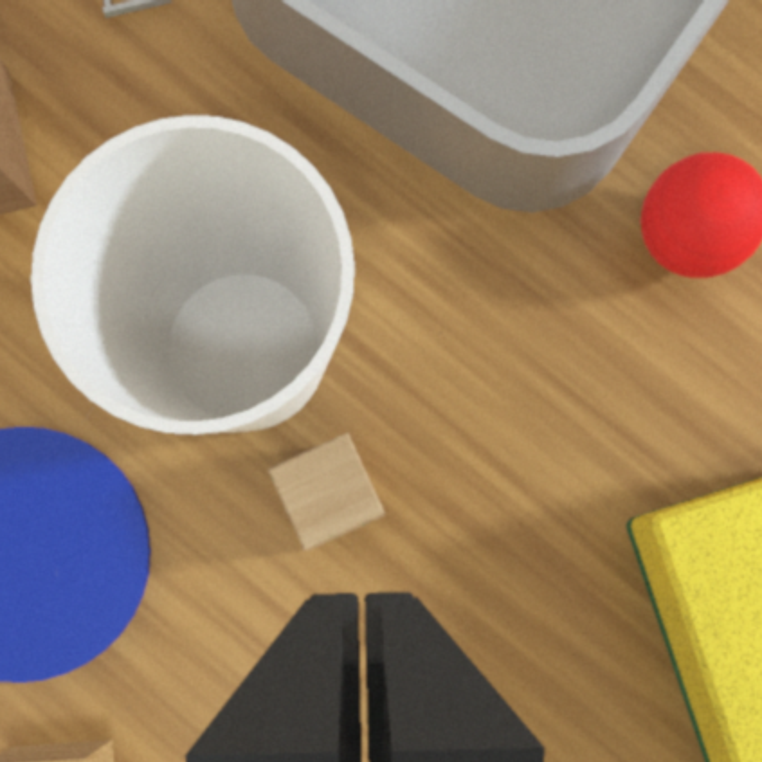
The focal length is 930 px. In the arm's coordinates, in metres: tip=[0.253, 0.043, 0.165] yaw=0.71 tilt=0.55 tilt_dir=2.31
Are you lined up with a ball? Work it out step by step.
Ball: pixel (705, 215)
Where the gripper would land: (372, 595)
Error right in the picture ≈ 0.106 m
Error up in the picture ≈ 0.114 m
Picture right, in the arm's axes = (cos(yaw), sin(yaw)) = (cos(0.71), sin(0.71)) = (0.758, 0.652)
Picture up, in the arm's axes = (-sin(yaw), cos(yaw)) = (-0.652, 0.758)
Move = error right × picture right + error up × picture up = 0.106 × (0.758, 0.652) + 0.114 × (-0.652, 0.758) = (0.006, 0.156) m
Target = tip + move = (0.253, 0.043) + (0.006, 0.156) = (0.259, 0.199) m
Distance to move = √(0.006² + 0.156²) = 0.156 m
Lined up (within 0.02 m)? 0.156 ≥ 0.02, so no
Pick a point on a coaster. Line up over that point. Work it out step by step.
Coaster: pixel (22, 553)
Where the gripper would land: (372, 595)
Error right in the picture ≈ -0.119 m
Error up in the picture ≈ 0.017 m
Picture right, in the arm's axes = (cos(yaw), sin(yaw)) = (cos(0.71), sin(0.71)) = (0.758, 0.652)
Picture up, in the arm's axes = (-sin(yaw), cos(yaw)) = (-0.652, 0.758)
Move = error right × picture right + error up × picture up = -0.119 × (0.758, 0.652) + 0.017 × (-0.652, 0.758) = (-0.101, -0.065) m
Target = tip + move = (0.253, 0.043) + (-0.101, -0.065) = (0.152, -0.022) m
Distance to move = √((-0.101)² + (-0.065)²) = 0.120 m
Lined up already (within 0.02 m)? 0.120 ≥ 0.02, so no
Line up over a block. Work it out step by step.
Block: pixel (326, 492)
Where the gripper would land: (372, 595)
Error right in the picture ≈ -0.012 m
Error up in the picture ≈ 0.033 m
Picture right, in the arm's axes = (cos(yaw), sin(yaw)) = (cos(0.71), sin(0.71)) = (0.758, 0.652)
Picture up, in the arm's axes = (-sin(yaw), cos(yaw)) = (-0.652, 0.758)
Move = error right × picture right + error up × picture up = -0.012 × (0.758, 0.652) + 0.033 × (-0.652, 0.758) = (-0.031, 0.017) m
Target = tip + move = (0.253, 0.043) + (-0.031, 0.017) = (0.222, 0.060) m
Distance to move = √((-0.031)² + 0.017²) = 0.035 m
Lined up already (within 0.02 m)? 0.035 ≥ 0.02, so no
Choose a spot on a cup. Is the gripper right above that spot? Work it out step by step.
Cup: pixel (193, 276)
Where the gripper would land: (372, 595)
Error right in the picture ≈ -0.057 m
Error up in the picture ≈ 0.108 m
Picture right, in the arm's axes = (cos(yaw), sin(yaw)) = (cos(0.71), sin(0.71)) = (0.758, 0.652)
Picture up, in the arm's axes = (-sin(yaw), cos(yaw)) = (-0.652, 0.758)
Move = error right × picture right + error up × picture up = -0.057 × (0.758, 0.652) + 0.108 × (-0.652, 0.758) = (-0.114, 0.045) m
Target = tip + move = (0.253, 0.043) + (-0.114, 0.045) = (0.139, 0.088) m
Distance to move = √((-0.114)² + 0.045²) = 0.123 m
Lined up (within 0.02 m)? 0.123 ≥ 0.02, so no
